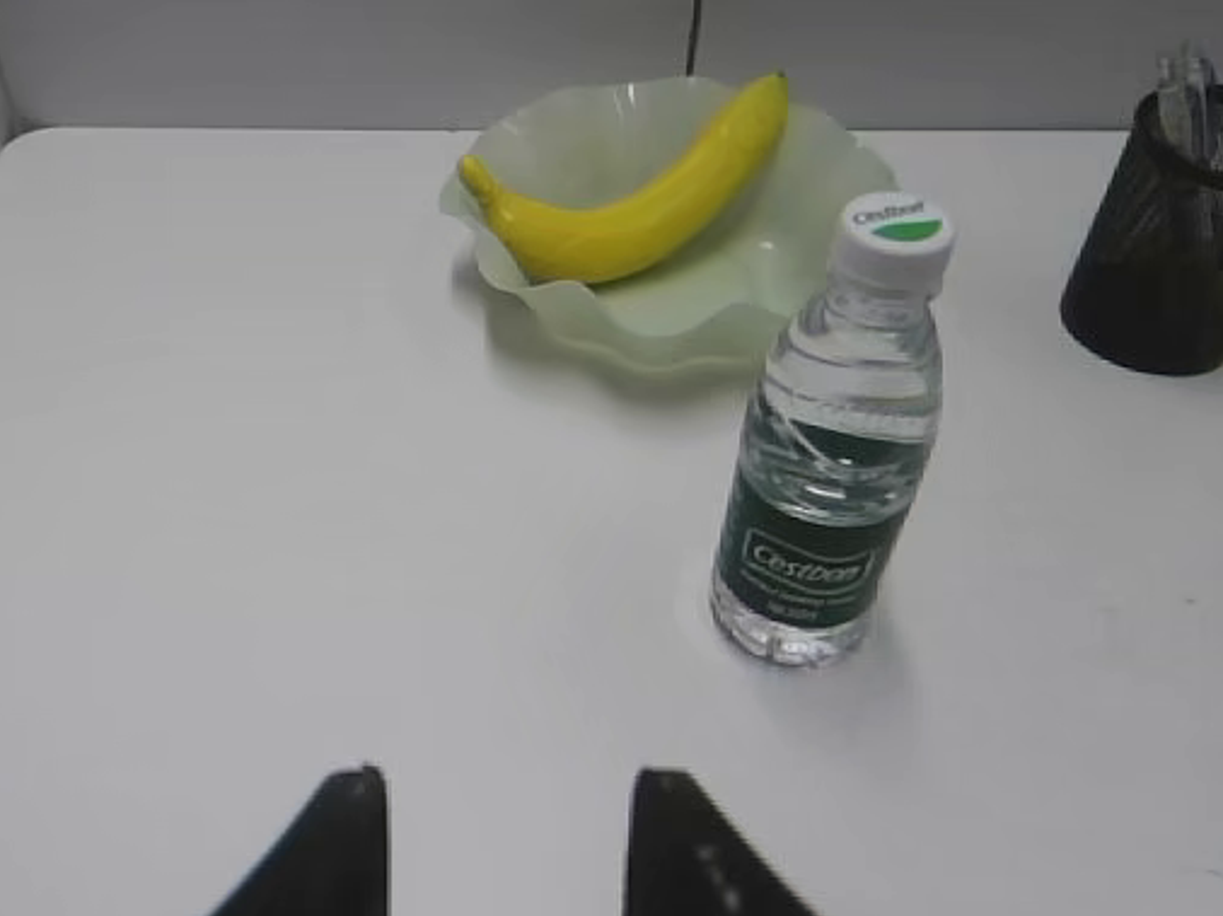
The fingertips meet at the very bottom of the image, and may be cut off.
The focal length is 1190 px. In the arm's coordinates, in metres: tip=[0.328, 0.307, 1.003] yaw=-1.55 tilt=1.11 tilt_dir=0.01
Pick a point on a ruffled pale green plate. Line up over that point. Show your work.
Ruffled pale green plate: pixel (706, 325)
Going straight down, the gripper lands: below the picture
Error right in the picture ≈ 0.096 m
Error up in the picture ≈ 0.350 m
Picture right, in the arm's axes = (cos(yaw), sin(yaw)) = (cos(-1.55), sin(-1.55)) = (0.021, -1.000)
Picture up, in the arm's axes = (-sin(yaw), cos(yaw)) = (1.000, 0.021)
Move = error right × picture right + error up × picture up = 0.096 × (0.021, -1.000) + 0.350 × (1.000, 0.021) = (0.352, -0.089) m
New position = tip + move = (0.328, 0.307) + (0.352, -0.089) = (0.680, 0.218) m
Distance to move = √(0.352² + (-0.089)²) = 0.363 m
Already lined up (within 0.02 m)? 0.363 ≥ 0.02, so no
